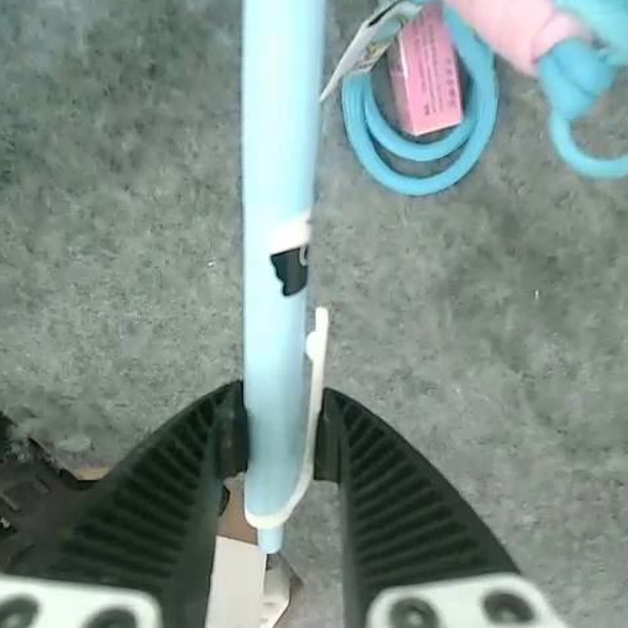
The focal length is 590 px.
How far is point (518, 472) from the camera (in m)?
0.251
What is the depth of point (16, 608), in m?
0.069
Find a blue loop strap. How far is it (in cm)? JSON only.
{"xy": [368, 128], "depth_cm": 19.1}
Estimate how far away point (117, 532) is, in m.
0.086
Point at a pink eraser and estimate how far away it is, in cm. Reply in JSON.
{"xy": [423, 62], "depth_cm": 16.9}
